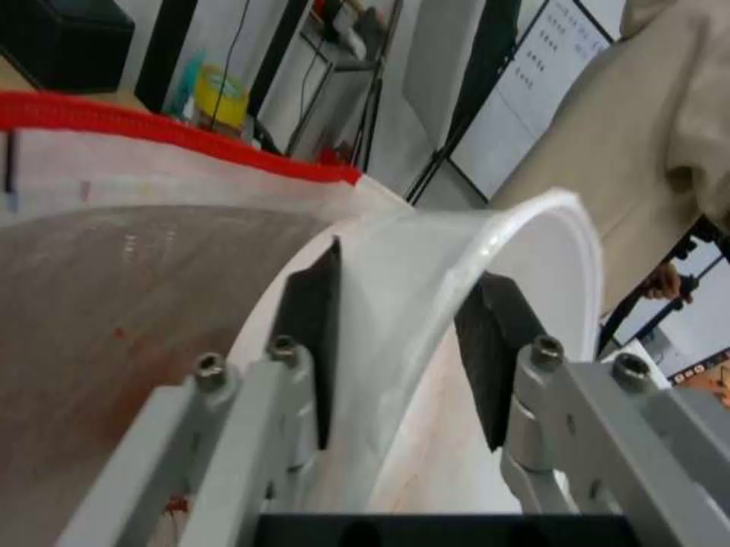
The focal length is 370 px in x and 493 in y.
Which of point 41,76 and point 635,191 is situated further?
point 635,191

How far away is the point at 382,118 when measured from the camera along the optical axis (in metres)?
2.757

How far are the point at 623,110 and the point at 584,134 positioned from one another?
7.3 centimetres

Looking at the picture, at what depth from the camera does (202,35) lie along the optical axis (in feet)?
3.016

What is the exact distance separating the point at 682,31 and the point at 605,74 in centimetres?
12.2

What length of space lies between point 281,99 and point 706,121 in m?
1.403

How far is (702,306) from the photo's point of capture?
2.141m

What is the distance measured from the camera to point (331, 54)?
65.72 inches

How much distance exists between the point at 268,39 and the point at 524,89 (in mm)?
1504

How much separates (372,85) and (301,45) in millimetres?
978

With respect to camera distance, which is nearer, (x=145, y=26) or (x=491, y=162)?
(x=145, y=26)

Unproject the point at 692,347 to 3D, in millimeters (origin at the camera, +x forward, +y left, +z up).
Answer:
(2206, -1964, -338)

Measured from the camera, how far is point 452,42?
53.72 inches

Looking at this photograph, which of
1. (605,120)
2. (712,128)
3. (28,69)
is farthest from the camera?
(605,120)

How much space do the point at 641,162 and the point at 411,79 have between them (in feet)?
3.768

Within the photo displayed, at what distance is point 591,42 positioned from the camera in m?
1.926

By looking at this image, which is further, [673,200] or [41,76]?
[673,200]

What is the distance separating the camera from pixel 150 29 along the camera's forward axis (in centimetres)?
76.7

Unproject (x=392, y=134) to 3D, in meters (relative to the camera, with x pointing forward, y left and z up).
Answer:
(2.777, -0.201, 0.778)

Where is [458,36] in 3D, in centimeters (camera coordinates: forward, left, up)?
(132.4, -33.1, 63.7)

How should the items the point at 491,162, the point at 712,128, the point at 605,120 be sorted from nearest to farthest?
1. the point at 712,128
2. the point at 605,120
3. the point at 491,162

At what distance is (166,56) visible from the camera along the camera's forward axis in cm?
76.7

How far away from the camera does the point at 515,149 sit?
2.280m
